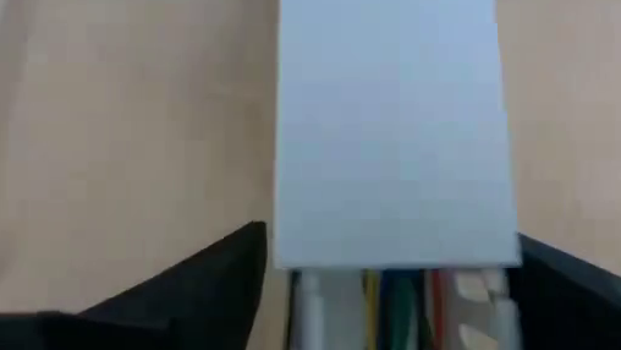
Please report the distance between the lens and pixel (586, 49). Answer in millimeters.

163 millimeters.

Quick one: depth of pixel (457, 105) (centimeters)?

8.1 centimeters.

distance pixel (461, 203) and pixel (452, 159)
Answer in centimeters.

0.9 centimeters.

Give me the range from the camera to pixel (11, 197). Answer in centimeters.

13.5 centimeters.

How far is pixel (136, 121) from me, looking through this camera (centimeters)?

14.3 centimeters.

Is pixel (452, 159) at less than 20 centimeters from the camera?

Yes.

